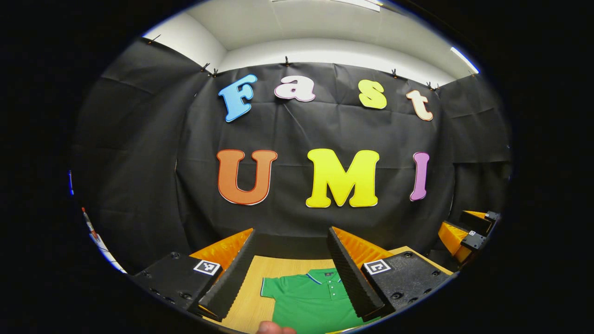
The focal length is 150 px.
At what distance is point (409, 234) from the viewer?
51.0 cm

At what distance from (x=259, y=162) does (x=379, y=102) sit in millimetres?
596

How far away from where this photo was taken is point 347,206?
1.709ft

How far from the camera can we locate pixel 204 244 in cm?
51.9

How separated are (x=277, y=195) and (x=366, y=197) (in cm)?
33.4

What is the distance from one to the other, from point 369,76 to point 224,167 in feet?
2.71

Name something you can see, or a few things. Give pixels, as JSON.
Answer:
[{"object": "wooden table", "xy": [273, 266]}, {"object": "green polo shirt", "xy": [312, 302]}]

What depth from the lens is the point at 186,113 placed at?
1.793 ft

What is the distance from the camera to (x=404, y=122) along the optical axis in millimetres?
522

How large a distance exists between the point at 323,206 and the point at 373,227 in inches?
9.85

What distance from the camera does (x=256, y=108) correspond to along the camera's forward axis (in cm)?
54.2

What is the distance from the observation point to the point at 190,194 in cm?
52.0

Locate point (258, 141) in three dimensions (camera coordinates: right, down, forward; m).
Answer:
(-0.142, -0.125, 0.539)

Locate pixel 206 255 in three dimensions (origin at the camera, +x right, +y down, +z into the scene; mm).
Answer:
(-65, 70, 77)

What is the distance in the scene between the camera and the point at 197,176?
0.53 meters
